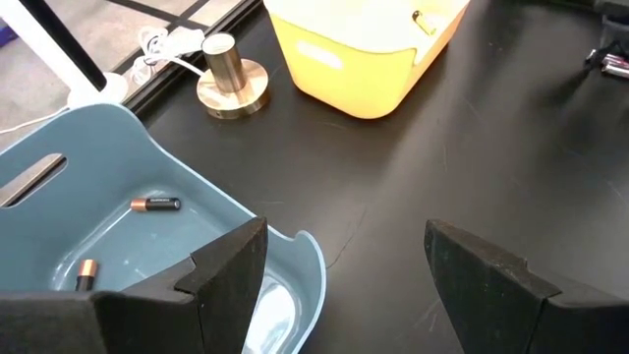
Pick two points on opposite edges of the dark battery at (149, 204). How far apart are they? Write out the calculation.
True size: about 5.8 cm
Edge pixels: (131, 204), (180, 204)
Apparent size = 180 - 131 = 49 px
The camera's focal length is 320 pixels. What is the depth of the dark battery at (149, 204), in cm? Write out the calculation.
Depth = focal length * true size / apparent size = 320 * 5.8 / 49 = 37.9 cm
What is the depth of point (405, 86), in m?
0.40
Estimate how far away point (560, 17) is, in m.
0.53
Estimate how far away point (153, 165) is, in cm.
34.9
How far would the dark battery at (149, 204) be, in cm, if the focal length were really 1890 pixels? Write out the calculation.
Depth = focal length * true size / apparent size = 1890 * 5.8 / 49 = 223.7 cm
